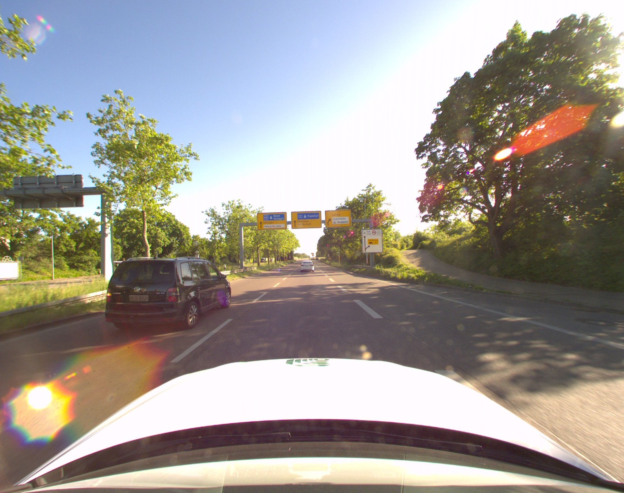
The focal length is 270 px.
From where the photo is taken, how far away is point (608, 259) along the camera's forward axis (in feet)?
35.7

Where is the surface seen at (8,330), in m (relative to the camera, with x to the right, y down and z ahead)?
(-6.30, 1.72, 5.26)

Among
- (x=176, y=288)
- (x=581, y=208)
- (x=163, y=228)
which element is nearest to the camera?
(x=176, y=288)

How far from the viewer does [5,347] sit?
454 cm

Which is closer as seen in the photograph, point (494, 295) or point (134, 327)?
point (134, 327)

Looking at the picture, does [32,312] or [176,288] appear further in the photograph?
[32,312]

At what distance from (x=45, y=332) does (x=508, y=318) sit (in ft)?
36.0

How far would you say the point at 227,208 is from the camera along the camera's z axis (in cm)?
4029

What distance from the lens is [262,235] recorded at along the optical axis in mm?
49979

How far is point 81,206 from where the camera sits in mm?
16459

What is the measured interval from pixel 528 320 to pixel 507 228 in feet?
43.2

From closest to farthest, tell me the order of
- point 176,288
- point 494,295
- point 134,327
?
point 134,327 < point 176,288 < point 494,295

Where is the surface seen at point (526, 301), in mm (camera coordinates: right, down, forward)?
(7653, 1949, 9702)

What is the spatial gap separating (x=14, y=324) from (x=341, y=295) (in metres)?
9.83

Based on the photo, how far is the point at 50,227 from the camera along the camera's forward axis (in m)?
32.7

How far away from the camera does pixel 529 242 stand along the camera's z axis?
51.0 feet

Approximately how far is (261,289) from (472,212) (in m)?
17.0

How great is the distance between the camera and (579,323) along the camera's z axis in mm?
6270

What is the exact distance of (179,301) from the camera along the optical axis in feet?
17.5

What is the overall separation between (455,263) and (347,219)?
13.4 metres

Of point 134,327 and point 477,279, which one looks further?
point 477,279

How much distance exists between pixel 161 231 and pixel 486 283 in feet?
189

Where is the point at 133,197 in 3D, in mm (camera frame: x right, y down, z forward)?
(-10664, -2875, 15693)
